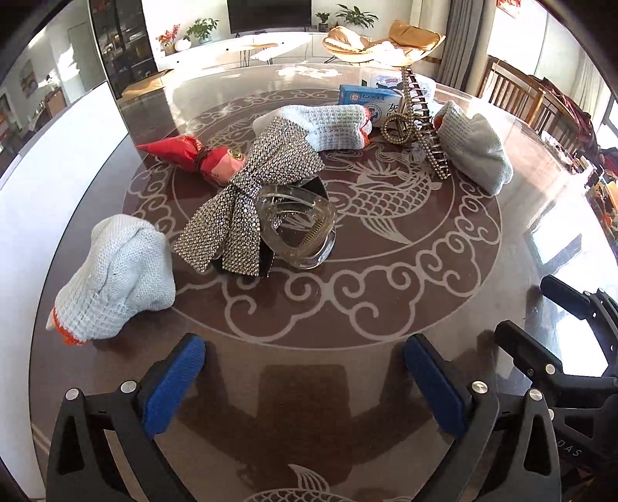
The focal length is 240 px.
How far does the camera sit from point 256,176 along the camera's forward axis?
9.3cm

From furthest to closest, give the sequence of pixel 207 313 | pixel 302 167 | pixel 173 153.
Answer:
pixel 173 153 > pixel 207 313 > pixel 302 167

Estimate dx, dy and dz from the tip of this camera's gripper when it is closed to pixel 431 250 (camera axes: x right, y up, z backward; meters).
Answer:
(0.083, 0.046, -0.007)

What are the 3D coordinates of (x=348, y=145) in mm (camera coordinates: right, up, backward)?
(37, 99, -172)

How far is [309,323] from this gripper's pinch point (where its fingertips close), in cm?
1.6

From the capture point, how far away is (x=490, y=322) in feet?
0.374

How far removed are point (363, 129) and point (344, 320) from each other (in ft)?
0.471

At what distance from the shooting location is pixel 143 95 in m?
0.343

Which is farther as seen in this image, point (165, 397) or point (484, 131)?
point (484, 131)

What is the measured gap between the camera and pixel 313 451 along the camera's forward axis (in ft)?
0.284

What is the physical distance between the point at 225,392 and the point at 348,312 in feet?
0.244

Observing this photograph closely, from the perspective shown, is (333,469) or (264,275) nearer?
(333,469)

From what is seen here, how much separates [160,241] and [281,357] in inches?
3.16

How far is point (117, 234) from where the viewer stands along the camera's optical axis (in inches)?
3.32

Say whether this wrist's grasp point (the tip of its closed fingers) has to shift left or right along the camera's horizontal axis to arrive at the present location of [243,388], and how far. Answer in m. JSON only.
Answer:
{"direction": "left", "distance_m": 0.028}

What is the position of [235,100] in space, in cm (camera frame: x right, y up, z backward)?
(-9.0, 22.4, -25.0)

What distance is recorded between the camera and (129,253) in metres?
0.085

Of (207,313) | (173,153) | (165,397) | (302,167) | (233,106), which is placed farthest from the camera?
(233,106)

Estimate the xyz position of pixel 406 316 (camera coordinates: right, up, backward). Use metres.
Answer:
(0.056, -0.026, -0.118)

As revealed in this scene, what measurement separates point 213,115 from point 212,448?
0.315 m

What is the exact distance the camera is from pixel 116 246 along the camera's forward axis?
0.272 ft

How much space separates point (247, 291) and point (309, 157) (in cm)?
7.5

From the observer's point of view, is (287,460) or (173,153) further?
(173,153)

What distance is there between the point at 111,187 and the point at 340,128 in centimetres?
22.9

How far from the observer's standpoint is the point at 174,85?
0.339 meters

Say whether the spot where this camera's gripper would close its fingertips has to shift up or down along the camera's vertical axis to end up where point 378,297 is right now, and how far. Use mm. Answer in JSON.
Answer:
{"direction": "up", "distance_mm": 19}

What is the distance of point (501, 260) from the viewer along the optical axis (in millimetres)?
136
